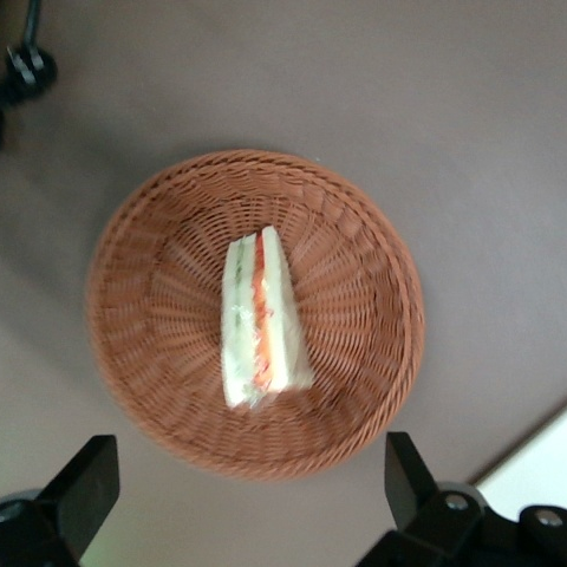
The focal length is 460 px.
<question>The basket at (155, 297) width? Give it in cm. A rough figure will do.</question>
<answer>29 centimetres.</answer>
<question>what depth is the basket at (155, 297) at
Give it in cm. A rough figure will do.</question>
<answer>43 centimetres.</answer>
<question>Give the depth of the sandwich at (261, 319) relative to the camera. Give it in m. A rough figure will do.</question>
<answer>0.34 metres.</answer>
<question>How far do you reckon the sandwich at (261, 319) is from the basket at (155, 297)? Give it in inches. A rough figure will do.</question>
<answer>6 inches.</answer>
